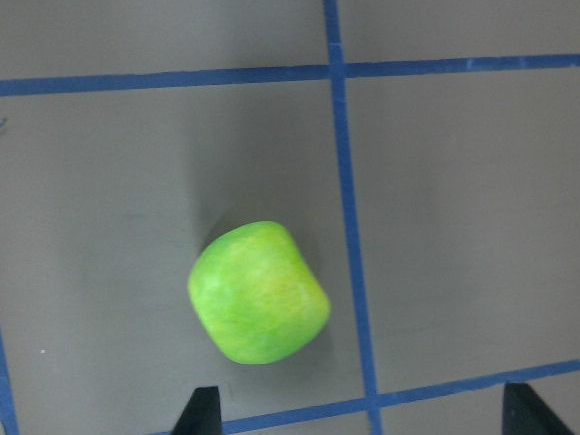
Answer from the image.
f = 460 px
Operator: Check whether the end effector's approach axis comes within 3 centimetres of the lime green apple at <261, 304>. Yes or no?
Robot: No.
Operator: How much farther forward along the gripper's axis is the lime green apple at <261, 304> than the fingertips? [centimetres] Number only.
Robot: 8.7
